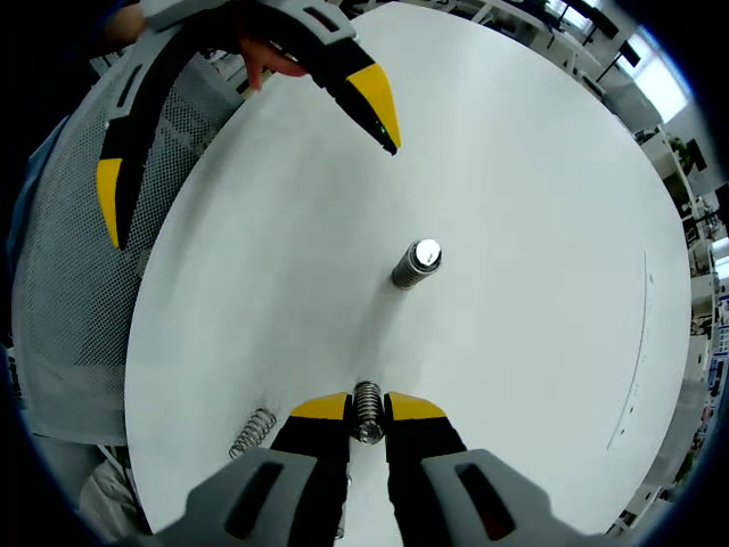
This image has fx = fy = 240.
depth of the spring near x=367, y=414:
4 inches
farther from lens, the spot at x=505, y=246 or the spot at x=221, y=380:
the spot at x=505, y=246
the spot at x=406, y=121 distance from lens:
7 inches
